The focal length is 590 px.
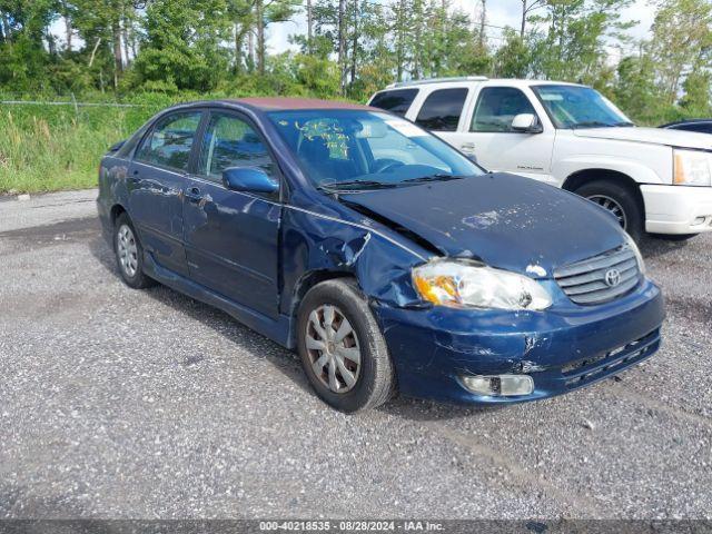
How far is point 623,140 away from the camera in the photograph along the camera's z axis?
5859mm

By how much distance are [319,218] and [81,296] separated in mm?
2997

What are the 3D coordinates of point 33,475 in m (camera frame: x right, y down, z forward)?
(-1.45, 0.94, 2.67)

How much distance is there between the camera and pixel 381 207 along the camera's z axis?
10.2 feet

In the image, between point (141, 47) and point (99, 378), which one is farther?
point (141, 47)

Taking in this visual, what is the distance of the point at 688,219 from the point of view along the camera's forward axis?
5.55 meters

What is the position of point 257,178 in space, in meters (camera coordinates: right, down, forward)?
(-0.57, -0.51, 3.41)

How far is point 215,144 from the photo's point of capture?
4.13 m

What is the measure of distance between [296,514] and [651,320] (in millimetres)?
2030

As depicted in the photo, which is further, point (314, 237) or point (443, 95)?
point (443, 95)

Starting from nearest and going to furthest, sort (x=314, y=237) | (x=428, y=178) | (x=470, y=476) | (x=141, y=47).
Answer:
(x=470, y=476), (x=314, y=237), (x=428, y=178), (x=141, y=47)

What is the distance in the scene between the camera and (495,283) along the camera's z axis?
271 centimetres

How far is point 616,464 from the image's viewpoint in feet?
8.90

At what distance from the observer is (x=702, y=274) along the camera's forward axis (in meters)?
5.68

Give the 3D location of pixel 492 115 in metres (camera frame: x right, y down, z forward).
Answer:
(1.60, -1.79, 6.98)

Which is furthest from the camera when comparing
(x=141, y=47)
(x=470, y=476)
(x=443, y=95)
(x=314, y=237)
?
(x=141, y=47)

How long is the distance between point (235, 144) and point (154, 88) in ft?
90.8

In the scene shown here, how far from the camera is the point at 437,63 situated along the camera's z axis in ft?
124

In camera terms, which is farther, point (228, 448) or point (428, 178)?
point (428, 178)

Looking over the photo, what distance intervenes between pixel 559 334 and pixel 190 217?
2.61 m

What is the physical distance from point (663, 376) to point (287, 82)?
105ft

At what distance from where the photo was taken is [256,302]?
12.0ft

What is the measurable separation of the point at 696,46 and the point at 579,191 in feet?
119
